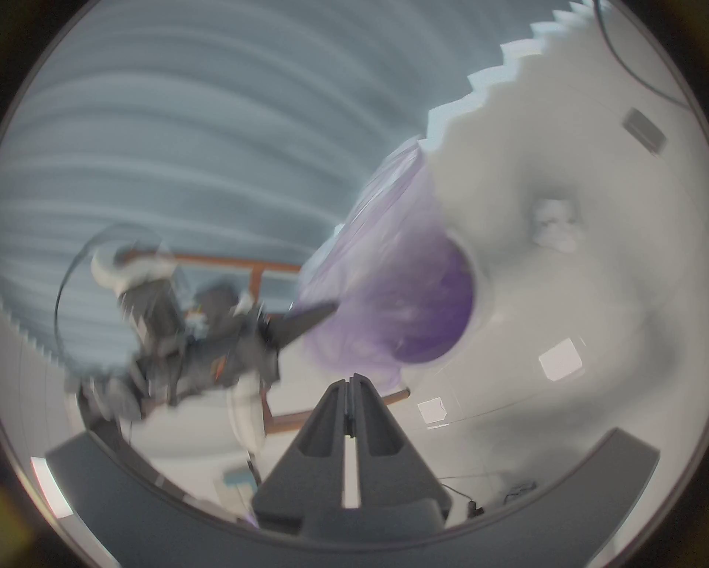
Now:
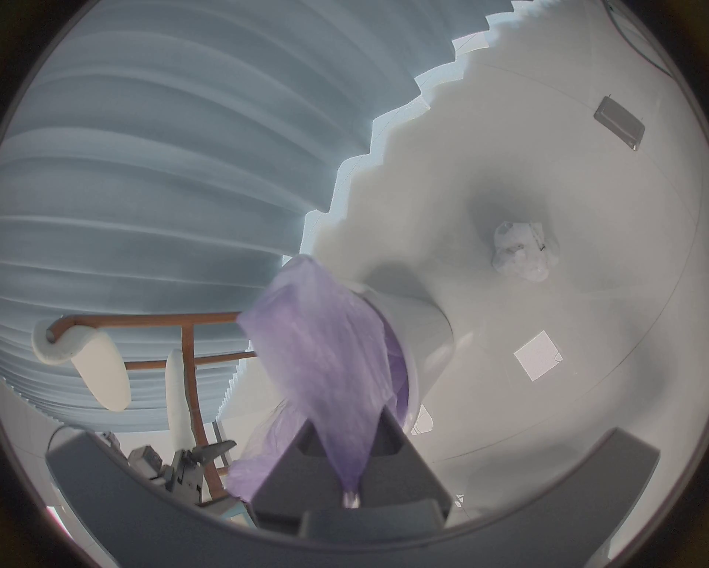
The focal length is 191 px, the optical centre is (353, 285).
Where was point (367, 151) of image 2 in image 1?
[424, 136]
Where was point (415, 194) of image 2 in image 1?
[468, 175]
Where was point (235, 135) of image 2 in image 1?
[316, 108]
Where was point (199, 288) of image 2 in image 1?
[257, 244]
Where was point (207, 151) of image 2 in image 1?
[294, 118]
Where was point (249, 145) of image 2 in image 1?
[327, 118]
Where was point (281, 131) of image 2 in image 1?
[353, 111]
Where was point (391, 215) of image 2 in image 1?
[446, 191]
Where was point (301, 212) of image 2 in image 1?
[360, 185]
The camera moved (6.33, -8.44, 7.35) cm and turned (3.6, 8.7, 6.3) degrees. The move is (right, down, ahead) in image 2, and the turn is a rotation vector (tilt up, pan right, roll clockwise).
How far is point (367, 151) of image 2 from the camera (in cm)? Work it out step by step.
Same point in image 1: (424, 136)
Lens distortion: too large to triangulate
Depth by eye ≈ 47.5 cm
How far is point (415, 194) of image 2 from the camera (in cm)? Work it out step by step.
Same point in image 1: (468, 175)
Lens distortion: too large to triangulate
Depth by eye ≈ 41.9 cm
